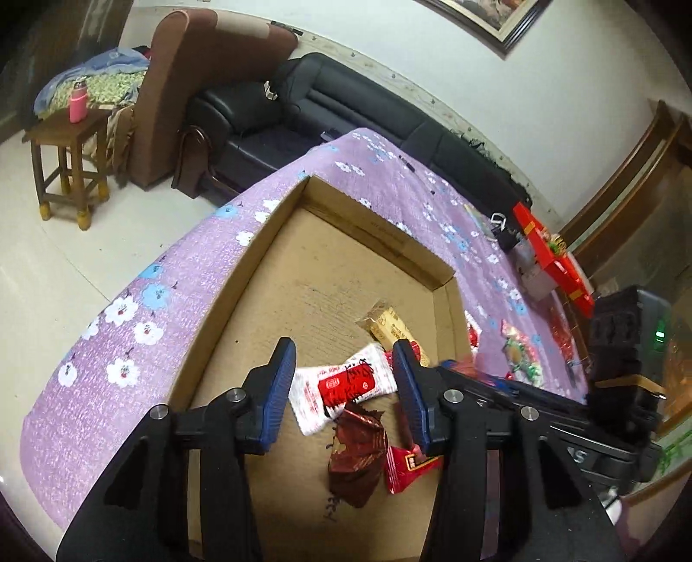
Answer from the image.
Input: Which one's nearer, the point at x=348, y=508 or the point at x=390, y=445?
Output: point at x=348, y=508
Input: Tell me by how much the point at x=515, y=263 is farther from the camera than the point at x=216, y=284. Measure in cm.
Output: 45.6
Input: How far are the white-and-red packet at x=341, y=388 and the point at x=216, y=284 from each other, in cm?
Output: 10.9
